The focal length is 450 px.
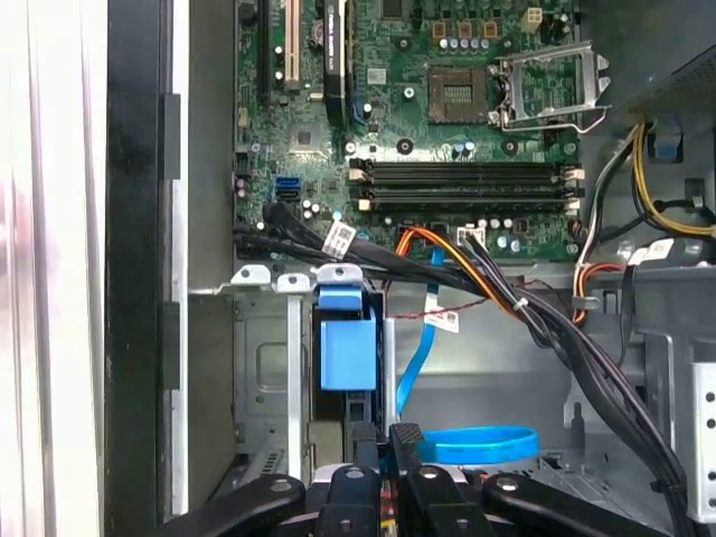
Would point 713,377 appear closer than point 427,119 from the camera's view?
Yes

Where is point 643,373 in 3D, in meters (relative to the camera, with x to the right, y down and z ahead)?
(0.208, 0.072, 0.317)

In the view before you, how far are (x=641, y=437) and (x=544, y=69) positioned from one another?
0.25 m

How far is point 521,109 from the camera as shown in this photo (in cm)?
31.1

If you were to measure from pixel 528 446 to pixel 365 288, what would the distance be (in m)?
0.09

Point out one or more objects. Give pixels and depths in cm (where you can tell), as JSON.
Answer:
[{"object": "green motherboard", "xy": [448, 134], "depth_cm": 31.8}, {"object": "light blue cable", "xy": [481, 442]}, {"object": "blue carrier", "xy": [347, 341], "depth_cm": 17.2}]

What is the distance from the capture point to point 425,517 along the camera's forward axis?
0.09 meters

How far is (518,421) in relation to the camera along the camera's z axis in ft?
1.08

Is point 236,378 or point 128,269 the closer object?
point 128,269

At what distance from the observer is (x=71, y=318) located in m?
0.33

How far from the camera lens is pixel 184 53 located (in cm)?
16.5

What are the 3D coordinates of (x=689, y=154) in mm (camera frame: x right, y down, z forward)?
(251, -89, 329)

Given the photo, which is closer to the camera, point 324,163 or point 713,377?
point 713,377

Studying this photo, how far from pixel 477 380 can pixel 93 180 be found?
0.33 m

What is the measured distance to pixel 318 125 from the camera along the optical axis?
1.038ft

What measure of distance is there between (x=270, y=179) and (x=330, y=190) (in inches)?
1.71

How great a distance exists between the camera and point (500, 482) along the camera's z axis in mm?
109

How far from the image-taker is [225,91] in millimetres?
294
